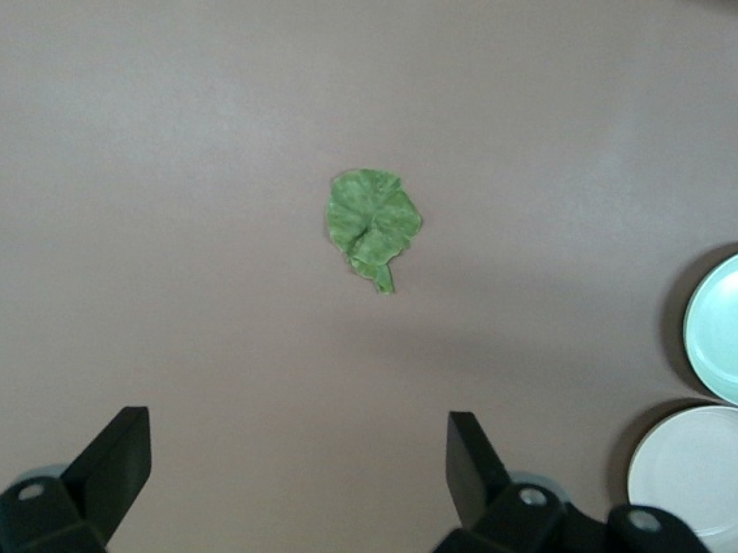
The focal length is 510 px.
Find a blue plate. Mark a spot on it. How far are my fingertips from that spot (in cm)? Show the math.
Where the fingertips would meet: at (299, 436), depth ~ 16.4 cm
Blue plate: at (713, 324), depth ~ 60.7 cm
Forward = object depth - fingertip depth = 60.7 - 16.4 = 44.3 cm
Right of the fingertips ~ 47.4 cm
Down from the fingertips ~ 3.3 cm
Total distance = sqrt(forward**2 + right**2 + down**2) = sqrt(44.3**2 + 47.4**2 + 3.3**2) = 65.0 cm
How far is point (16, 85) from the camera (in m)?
0.596
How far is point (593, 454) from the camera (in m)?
0.631
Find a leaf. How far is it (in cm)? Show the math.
Position in the image: (374, 221)
Edge pixels: (351, 265), (390, 173)
Apparent size = sqrt((390 - 351)**2 + (265 - 173)**2) = 100 px
Physical size ~ 11.9 cm
Distance from the camera = focal length * physical size / apparent size = 510 * 11.9 / 100 = 60.7 cm
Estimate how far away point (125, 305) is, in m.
0.620
